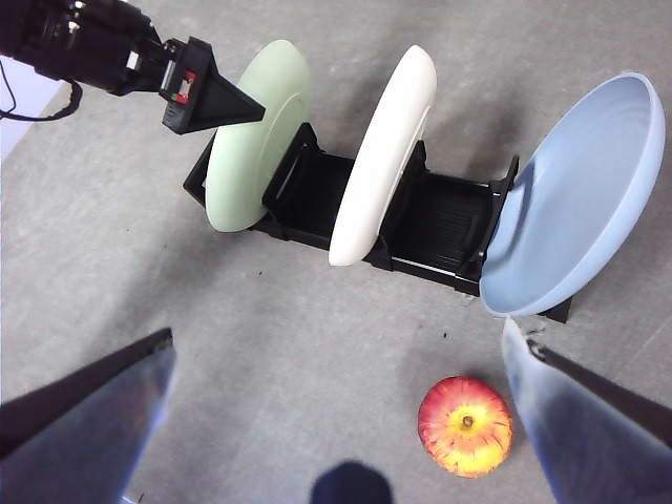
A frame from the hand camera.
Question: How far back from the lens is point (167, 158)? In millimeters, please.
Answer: Approx. 659 mm

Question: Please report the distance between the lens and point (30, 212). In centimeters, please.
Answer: Approx. 69 cm

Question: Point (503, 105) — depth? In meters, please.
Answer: Approx. 0.54 m

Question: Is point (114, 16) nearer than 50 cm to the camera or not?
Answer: Yes

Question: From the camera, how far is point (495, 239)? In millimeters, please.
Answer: Approx. 448 mm

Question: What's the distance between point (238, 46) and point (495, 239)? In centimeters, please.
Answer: Approx. 51 cm

